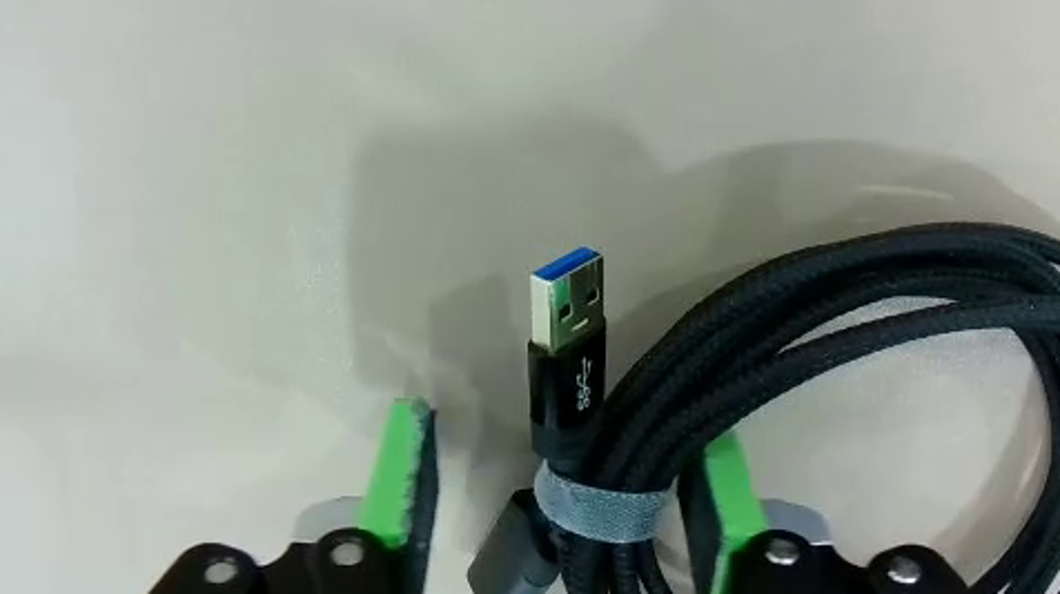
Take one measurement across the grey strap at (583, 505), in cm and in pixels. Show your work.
True span ≈ 2.2 cm
Edges: (536, 495), (658, 521)
Span in pixels = √((658 - 536)² + (521 - 495)²) = 125 px
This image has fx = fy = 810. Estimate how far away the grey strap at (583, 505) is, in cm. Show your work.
Depth = focal length × true span / span in pixels = 810 × 2.2 / 125 = 14.3 cm
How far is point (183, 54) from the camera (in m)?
0.133
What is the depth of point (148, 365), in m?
0.160
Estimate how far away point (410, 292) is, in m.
0.148
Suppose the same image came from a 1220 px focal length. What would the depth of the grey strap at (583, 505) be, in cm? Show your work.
Depth = focal length × true span / span in pixels = 1220 × 2.2 / 125 = 21.5 cm
